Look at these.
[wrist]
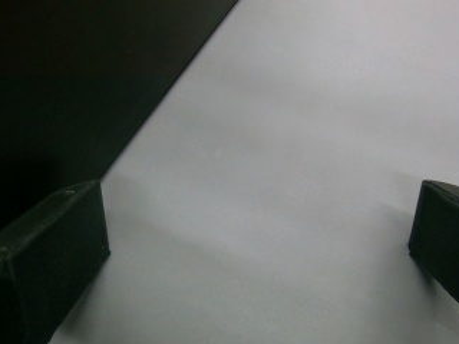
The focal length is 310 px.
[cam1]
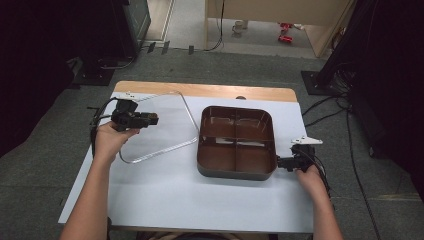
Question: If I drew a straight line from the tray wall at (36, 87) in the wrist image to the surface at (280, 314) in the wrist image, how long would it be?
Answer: A string stretched from the tray wall at (36, 87) in the wrist image to the surface at (280, 314) in the wrist image would measure 107 millimetres.

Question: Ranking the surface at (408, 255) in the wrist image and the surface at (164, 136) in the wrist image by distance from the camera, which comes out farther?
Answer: Of the surface at (408, 255) in the wrist image and the surface at (164, 136) in the wrist image, the more remote from the camera is the surface at (164, 136) in the wrist image.

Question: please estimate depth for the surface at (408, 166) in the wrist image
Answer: The surface at (408, 166) in the wrist image has a depth from the camera of 132 millimetres.

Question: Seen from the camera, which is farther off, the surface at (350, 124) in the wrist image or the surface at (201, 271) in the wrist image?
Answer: Of the surface at (350, 124) in the wrist image and the surface at (201, 271) in the wrist image, the more remote from the camera is the surface at (350, 124) in the wrist image.

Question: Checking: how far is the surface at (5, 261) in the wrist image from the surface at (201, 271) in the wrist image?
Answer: The estimated distance from the surface at (201, 271) in the wrist image to the surface at (5, 261) in the wrist image is 72 millimetres.

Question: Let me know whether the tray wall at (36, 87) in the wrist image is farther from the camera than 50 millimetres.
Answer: Yes

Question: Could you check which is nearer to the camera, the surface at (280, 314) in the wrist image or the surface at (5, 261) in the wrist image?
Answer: Looking at the surface at (280, 314) in the wrist image and the surface at (5, 261) in the wrist image, what sits nearer the lens is the surface at (5, 261) in the wrist image.

